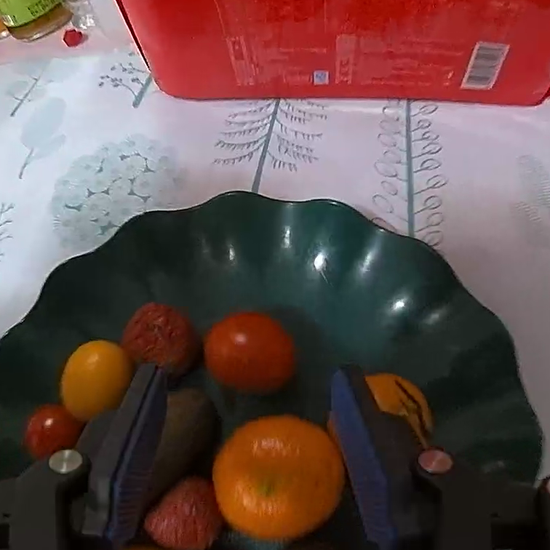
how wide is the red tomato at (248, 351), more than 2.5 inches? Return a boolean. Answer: False
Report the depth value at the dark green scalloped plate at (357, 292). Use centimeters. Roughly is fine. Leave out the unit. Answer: 19
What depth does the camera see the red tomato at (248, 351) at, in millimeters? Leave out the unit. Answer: 167
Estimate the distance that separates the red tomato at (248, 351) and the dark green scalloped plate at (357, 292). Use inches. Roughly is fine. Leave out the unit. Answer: 2
